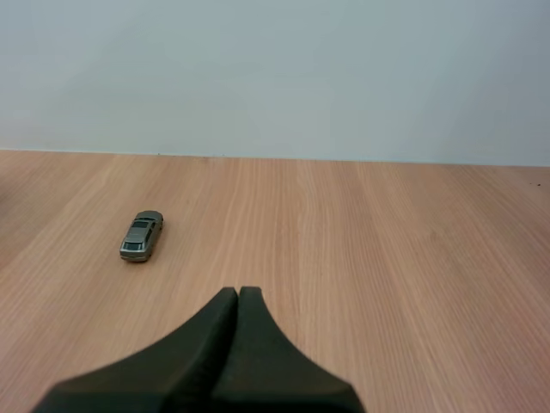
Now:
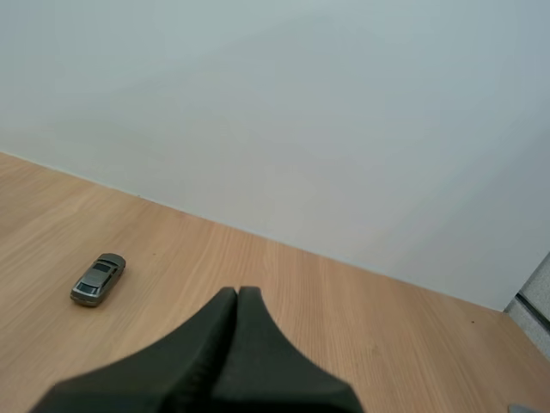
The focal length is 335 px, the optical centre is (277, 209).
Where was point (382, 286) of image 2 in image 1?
[429, 174]
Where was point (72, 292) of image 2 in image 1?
[121, 253]
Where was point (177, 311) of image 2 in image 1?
[223, 247]
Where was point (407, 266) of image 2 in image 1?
[452, 146]
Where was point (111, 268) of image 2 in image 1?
[149, 222]
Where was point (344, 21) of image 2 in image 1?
out of view
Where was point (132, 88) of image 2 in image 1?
[111, 41]
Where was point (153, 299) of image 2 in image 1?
[198, 242]
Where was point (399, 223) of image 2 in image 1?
[432, 101]
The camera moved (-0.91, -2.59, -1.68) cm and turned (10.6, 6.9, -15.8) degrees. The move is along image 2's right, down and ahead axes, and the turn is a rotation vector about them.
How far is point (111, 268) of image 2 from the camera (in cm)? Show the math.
Same point in image 1: (149, 222)
Lens distortion: small
Corrected for the turn = (149, 222) rotated by (-10.6, -6.9, 15.8) degrees = (91, 243)
Parallax in y = 243 - 268 = -25 px
Pixels from centre = 243 - 209 = 34 px
Depth = (focal length * move down - pixels from centre * move ahead) / parallax = (335 * (-2.59) - 34 * (-1.68)) / (-25) = (-867.65 - (-57.12)) / (-25) = -810.53 / (-25) = 32.4 cm
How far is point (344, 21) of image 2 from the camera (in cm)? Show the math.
Same point in image 1: out of view, so can't triangulate
Estimated depth ≈ 38.7 cm
